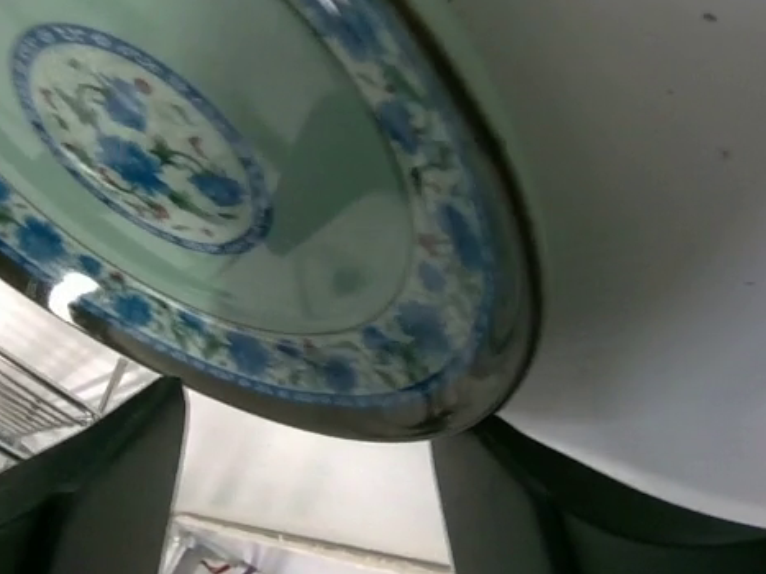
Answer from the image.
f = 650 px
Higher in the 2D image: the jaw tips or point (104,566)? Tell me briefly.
The jaw tips are higher in the 2D image.

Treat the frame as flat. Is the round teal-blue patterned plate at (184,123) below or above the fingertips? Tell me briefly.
In the frame, the round teal-blue patterned plate at (184,123) is above the fingertips.

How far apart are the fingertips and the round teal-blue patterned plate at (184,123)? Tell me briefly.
Around 0.072 meters, I'd say.

